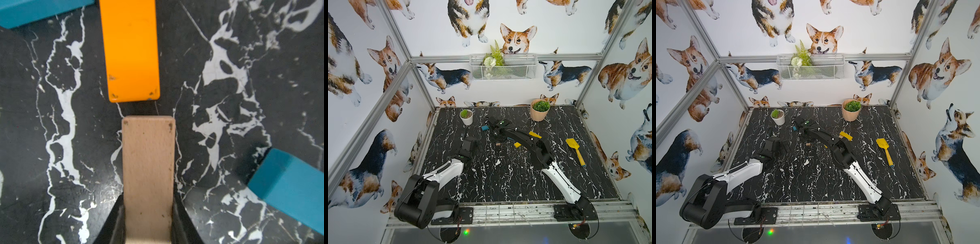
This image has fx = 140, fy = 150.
distance camera the orange block located at column 131, row 48
(A) 6.7 centimetres (B) 4.2 centimetres
Answer:
A
From the camera, how far is the tan block located at column 147, row 158?
(A) 3.5 centimetres (B) 1.8 centimetres (C) 0.9 centimetres (D) 6.9 centimetres
Answer:
D
Range to the point at column 214, row 62?
(A) 8.5 centimetres (B) 4.7 centimetres (C) 15.1 centimetres (D) 27.1 centimetres
Answer:
A
I want to know how far the point at column 179, row 214 is from the orange block located at column 131, row 48.
(A) 5.9 centimetres (B) 8.4 centimetres
Answer:
B
What's the depth of the point at column 179, row 214 in this frame?
(A) 15.0 centimetres (B) 7.3 centimetres
Answer:
B
Give the depth of the point at column 237, row 79 relative to the camera.
(A) 8.7 centimetres (B) 4.3 centimetres (C) 2.1 centimetres
Answer:
A
From the camera's point of view, is the point at column 222, row 142 more than 4.8 centimetres away?
(A) Yes (B) No
Answer:
A
Estimate, in the real 3D scene, the distance from the point at column 188, row 153 to the point at column 214, row 62.
(A) 1.6 centimetres (B) 5.5 centimetres (C) 10.1 centimetres (D) 3.0 centimetres
Answer:
B
